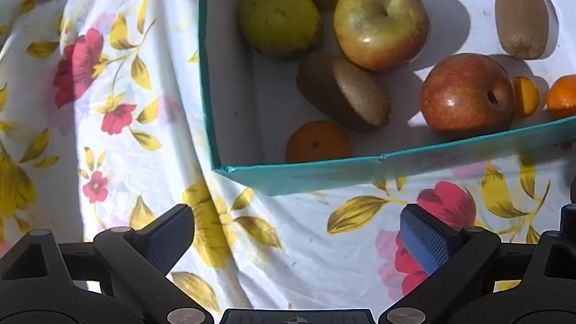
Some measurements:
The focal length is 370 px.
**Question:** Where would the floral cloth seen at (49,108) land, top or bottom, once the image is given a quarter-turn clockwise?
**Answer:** top

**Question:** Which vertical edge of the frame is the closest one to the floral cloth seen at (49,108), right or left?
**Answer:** left

